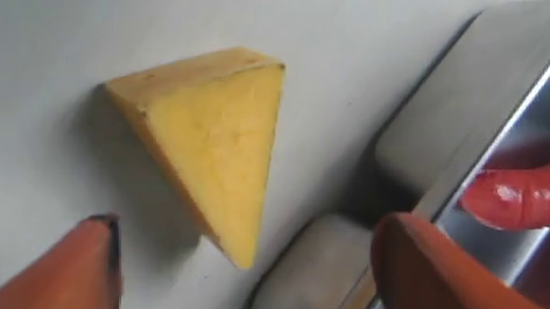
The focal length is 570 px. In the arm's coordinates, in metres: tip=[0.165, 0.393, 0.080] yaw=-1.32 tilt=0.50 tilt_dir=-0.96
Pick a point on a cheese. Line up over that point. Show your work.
Cheese: at (203, 112)
Spot straight below the gripper: (168, 178)
Gap right in the image ≈ 0.009 m
Gap up in the image ≈ 0.019 m
Image right, in the arm's axes = (cos(yaw), sin(yaw)) = (cos(-1.32), sin(-1.32)) = (0.248, -0.969)
Image up, in the arm's axes = (-sin(yaw), cos(yaw)) = (0.969, 0.248)
Move = gap right × image right + gap up × image up = 0.009 × (0.248, -0.969) + 0.019 × (0.969, 0.248) = (0.021, -0.004) m
Goal = tip + move = (0.165, 0.393) + (0.021, -0.004) = (0.186, 0.389) m
Length of the move = √(0.021² + (-0.004)²) = 0.021 m
Already lined up (within 0.02 m)? 0.021 ≥ 0.02, so no
